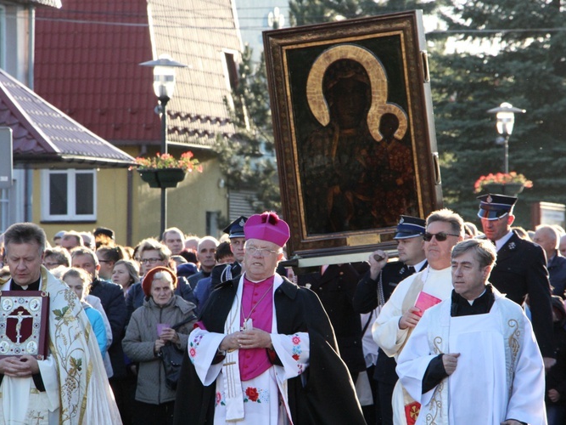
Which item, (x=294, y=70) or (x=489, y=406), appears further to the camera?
(x=294, y=70)

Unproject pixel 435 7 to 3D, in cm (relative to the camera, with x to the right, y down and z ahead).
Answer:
(471, -632, 6416)

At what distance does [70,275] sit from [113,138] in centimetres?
3777

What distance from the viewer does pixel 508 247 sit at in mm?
15914

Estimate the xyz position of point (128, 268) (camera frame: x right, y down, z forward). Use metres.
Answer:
(-1.52, 0.55, 20.52)

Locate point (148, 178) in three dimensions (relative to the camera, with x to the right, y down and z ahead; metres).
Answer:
(-2.07, -0.53, 31.91)

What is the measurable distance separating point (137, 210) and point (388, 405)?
4040 centimetres

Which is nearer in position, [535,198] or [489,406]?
[489,406]

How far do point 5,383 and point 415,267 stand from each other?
342 centimetres

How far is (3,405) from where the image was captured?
12936 millimetres

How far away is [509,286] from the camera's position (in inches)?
622

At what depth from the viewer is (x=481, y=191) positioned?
55490mm

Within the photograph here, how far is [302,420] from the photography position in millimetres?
12557

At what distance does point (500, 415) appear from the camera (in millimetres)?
11516

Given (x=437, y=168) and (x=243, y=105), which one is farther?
(x=243, y=105)

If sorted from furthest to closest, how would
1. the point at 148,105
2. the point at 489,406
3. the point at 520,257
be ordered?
the point at 148,105
the point at 520,257
the point at 489,406

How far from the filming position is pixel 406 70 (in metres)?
16.0

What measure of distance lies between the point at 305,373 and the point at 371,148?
4285 mm

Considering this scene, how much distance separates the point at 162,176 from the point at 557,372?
1320cm

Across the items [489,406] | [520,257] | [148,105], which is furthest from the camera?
[148,105]

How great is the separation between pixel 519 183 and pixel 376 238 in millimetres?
25067

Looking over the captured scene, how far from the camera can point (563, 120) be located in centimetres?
5979

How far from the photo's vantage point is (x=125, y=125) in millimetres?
54158
